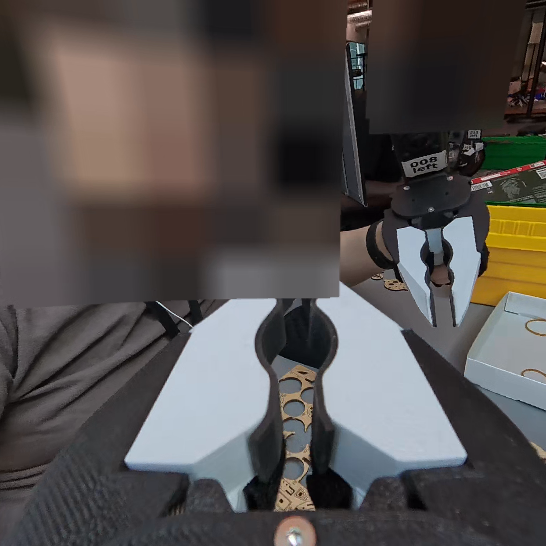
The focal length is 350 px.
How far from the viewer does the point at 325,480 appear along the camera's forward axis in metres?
0.302

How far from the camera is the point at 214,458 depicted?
0.064 m

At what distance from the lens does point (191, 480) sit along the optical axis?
0.202 ft

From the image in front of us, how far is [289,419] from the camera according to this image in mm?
376

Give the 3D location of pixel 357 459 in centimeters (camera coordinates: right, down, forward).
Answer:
(1.7, 3.6, 6.5)

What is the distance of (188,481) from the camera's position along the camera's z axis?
6.1cm

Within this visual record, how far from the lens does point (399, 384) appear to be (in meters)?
0.076

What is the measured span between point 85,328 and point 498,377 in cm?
43.2

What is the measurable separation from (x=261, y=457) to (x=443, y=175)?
1.123ft

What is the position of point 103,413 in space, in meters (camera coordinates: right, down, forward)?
(-0.034, 0.030, 0.075)

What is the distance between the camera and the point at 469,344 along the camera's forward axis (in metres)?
0.448

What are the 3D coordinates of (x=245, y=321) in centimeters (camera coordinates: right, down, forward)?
(-0.7, 1.4, 10.0)

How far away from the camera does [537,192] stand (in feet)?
2.437

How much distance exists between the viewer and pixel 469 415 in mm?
67
